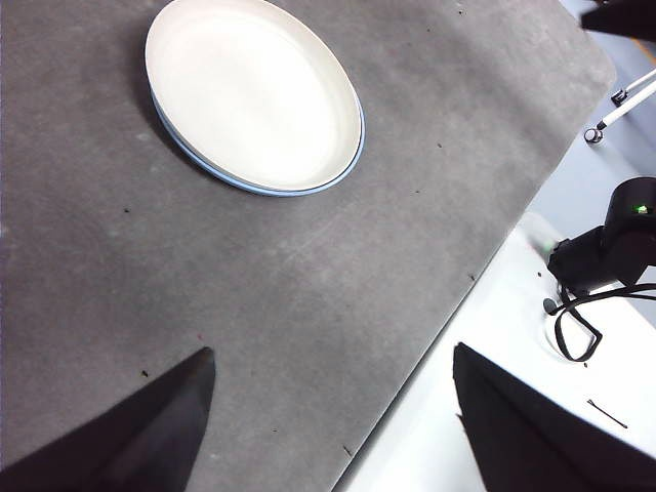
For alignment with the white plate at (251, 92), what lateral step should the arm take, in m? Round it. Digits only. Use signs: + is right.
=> -0.08
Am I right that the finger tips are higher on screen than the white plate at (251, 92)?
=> no
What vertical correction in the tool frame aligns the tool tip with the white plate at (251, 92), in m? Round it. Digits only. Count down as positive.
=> -0.05
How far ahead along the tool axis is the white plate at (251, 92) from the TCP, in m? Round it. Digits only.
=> 0.36
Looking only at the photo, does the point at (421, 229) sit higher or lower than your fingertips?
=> higher
